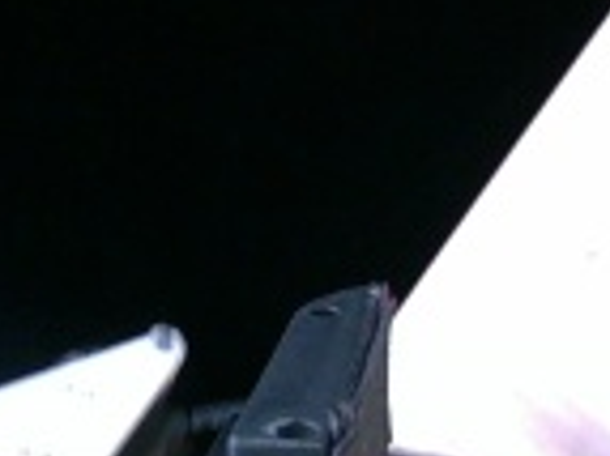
(1) Pixel (467, 91) is further than pixel (313, 385) by how much?
(1) 63.9 cm (2) 105.7 cm (3) 23.4 cm (4) 38.7 cm
Solution: 2
(2) Compared with pixel (249, 53), is pixel (411, 343) farther from the camera?
(1) Yes (2) No
Solution: 2
(3) Is pixel (450, 279) set back farther from the camera than pixel (117, 185)?
(1) No (2) Yes
Solution: 1
(4) Work out how far pixel (95, 210) is from the camera's viewpoint.
(1) 32.3 cm (2) 105.7 cm (3) 191.1 cm (4) 58.4 cm
Solution: 2
